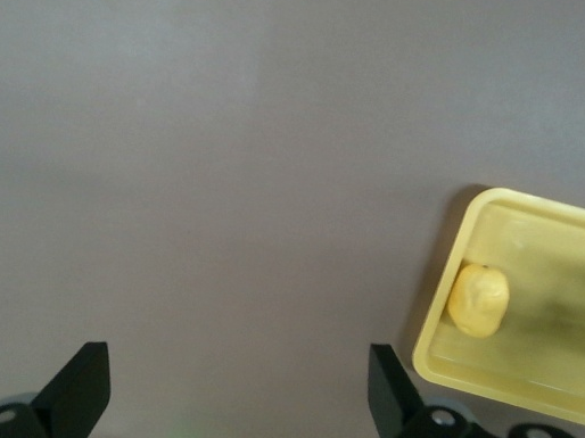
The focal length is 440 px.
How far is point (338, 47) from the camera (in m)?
0.508
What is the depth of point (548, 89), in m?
0.492
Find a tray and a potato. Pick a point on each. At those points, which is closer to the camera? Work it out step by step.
Tray: pixel (436, 355), depth ≈ 56.5 cm
Potato: pixel (479, 300), depth ≈ 50.8 cm
Depths: 50.8 < 56.5
Closer: potato
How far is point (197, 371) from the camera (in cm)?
60.8
